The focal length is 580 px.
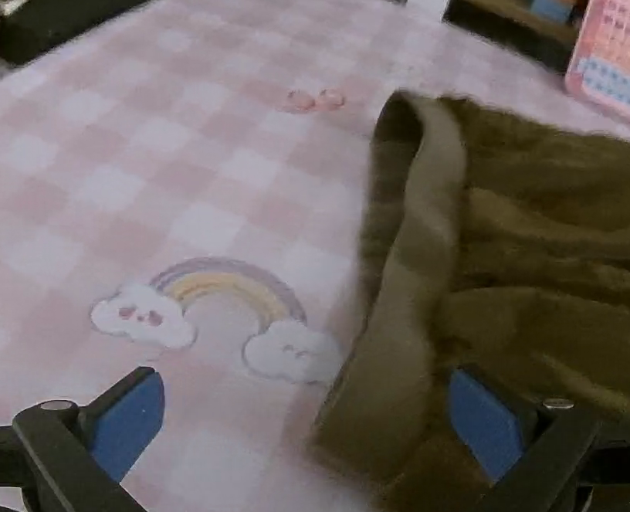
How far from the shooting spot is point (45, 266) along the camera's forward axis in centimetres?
21.8

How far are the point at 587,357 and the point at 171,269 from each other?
7.13 inches

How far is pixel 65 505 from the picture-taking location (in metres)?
0.07

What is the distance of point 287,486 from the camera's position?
0.18 meters

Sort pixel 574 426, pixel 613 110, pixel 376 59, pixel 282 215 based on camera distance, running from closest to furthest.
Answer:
pixel 574 426, pixel 282 215, pixel 376 59, pixel 613 110

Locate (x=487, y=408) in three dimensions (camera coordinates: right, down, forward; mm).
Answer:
(35, 31, 113)

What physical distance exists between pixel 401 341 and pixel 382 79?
0.26 meters

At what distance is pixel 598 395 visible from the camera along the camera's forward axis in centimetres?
21.6

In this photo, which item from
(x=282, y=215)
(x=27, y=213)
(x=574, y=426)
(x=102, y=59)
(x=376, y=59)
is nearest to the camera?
(x=574, y=426)

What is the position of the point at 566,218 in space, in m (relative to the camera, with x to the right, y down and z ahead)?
(0.138, -0.020, 0.296)

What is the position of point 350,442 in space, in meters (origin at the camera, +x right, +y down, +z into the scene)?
(0.011, 0.057, 0.172)

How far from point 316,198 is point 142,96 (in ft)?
0.40

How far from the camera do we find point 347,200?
0.29m

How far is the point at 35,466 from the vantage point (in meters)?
0.07

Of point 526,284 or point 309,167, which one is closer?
point 526,284

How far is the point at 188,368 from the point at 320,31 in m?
0.33

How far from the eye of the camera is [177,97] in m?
0.33

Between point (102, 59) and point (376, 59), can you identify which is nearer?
point (102, 59)

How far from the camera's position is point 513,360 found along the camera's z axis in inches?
8.60

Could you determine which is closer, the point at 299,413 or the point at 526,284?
the point at 299,413

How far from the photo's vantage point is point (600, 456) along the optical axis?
0.08 metres

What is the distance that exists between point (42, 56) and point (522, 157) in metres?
0.30

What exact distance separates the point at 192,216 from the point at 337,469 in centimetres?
13.1
